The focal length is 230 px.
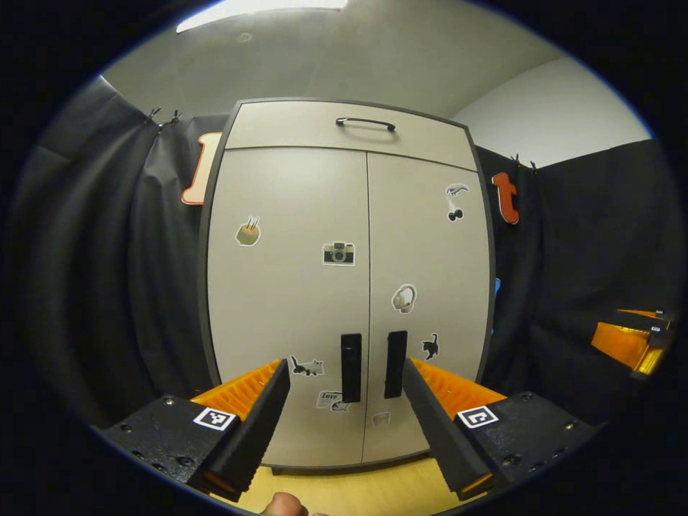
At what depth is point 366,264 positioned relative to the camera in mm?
326

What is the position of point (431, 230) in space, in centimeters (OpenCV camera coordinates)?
(14.2, -5.1, 34.9)

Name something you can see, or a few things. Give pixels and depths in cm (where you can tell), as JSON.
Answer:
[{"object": "light wooden floor", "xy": [345, 494]}, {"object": "dark bar handle", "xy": [367, 122], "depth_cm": 35.7}, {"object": "shoe cabinet", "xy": [288, 215], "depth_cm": 31.4}]

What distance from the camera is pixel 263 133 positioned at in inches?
12.52

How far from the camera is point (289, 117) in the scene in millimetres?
331

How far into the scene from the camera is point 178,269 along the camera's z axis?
55.5 centimetres

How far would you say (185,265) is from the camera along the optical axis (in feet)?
1.855

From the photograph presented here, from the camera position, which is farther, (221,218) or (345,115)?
(345,115)

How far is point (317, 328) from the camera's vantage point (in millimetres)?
305

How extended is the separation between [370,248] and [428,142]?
277 mm

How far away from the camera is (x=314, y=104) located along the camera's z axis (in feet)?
1.130

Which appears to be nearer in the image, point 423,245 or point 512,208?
point 423,245

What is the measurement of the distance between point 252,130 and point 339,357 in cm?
44.2

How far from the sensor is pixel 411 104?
144.7cm

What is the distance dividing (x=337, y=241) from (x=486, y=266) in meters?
0.285

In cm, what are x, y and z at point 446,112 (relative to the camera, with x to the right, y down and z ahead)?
(90.2, -145.8, 148.4)

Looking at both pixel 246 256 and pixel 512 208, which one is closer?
pixel 246 256

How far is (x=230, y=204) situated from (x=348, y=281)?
0.215m
